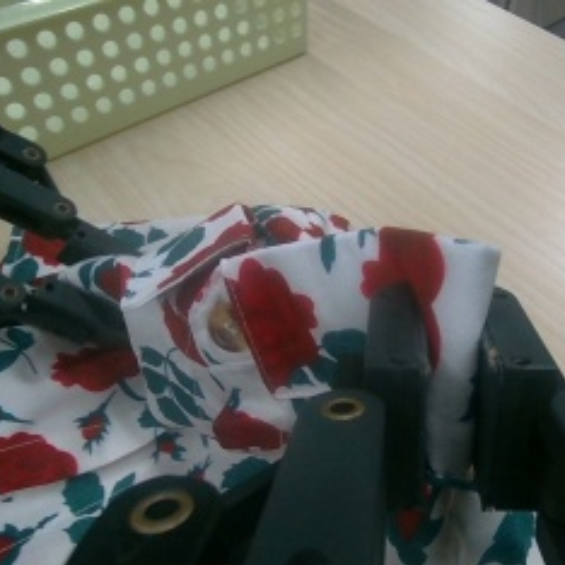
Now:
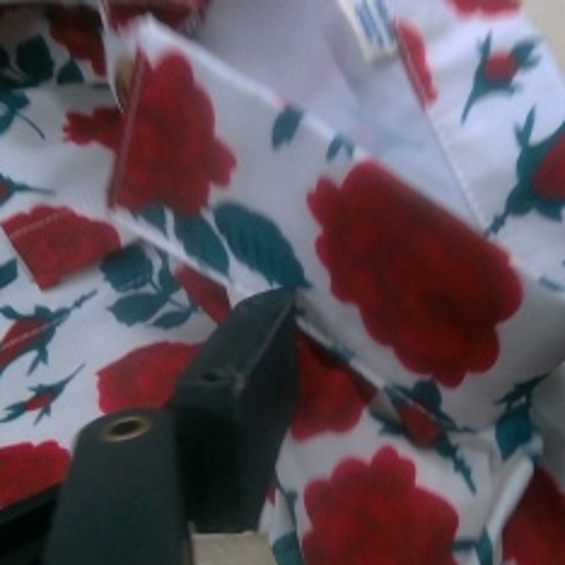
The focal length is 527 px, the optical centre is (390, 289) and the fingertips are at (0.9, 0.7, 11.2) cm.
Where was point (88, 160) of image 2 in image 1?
[66, 397]
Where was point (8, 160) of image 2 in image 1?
[4, 390]
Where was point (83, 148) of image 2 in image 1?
[65, 387]
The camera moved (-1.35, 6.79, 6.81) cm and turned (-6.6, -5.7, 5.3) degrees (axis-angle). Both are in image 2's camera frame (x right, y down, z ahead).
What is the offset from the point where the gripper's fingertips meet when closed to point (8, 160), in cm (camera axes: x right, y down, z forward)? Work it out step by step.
Match in image 1: (4, 390)
Lens distortion: small
Corrected for the turn = (4, 390) rotated by (6.6, 5.7, -5.3) degrees = (92, 354)
Shift in y = 354 - 160 = 194 px
Pixels from centre = 354 - 289 = 65 px
Depth = (focal length * move down - pixels from centre * move ahead) / shift = (527 * 6.79 - 65 * 6.81) / 194 = (3578.33 - 442.65) / 194 = 3135.68 / 194 = 16.2 cm
Right of the camera: about -11.9 cm
Down from the camera: about -4.0 cm
Offset = (right, down, depth) - fingertips = (-11.9, -4.0, 16.2) - (0.9, 0.7, 11.2) = (-12.8, -4.7, 5.0) cm
Between the fingers? no
